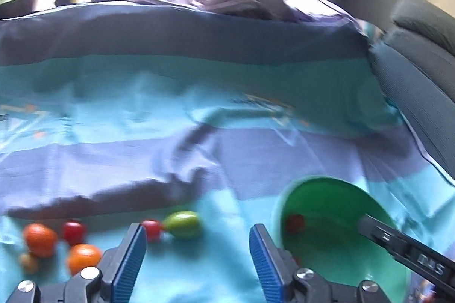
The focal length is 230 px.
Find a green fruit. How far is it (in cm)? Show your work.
Location: (181, 224)
Edge pixels: (163, 224), (200, 224)
Size in the image = 200 - 163 = 37 px
Actual size: about 4.4 cm
Distance = focal length * actual size / size in the image = 230 * 4.4 / 37 = 27.4 cm
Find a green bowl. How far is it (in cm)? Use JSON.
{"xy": [330, 246], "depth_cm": 28.0}
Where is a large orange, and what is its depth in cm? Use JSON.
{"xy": [83, 256], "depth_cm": 19.5}
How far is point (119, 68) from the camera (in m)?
0.46
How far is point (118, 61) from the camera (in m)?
0.46
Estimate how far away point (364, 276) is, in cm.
23.8
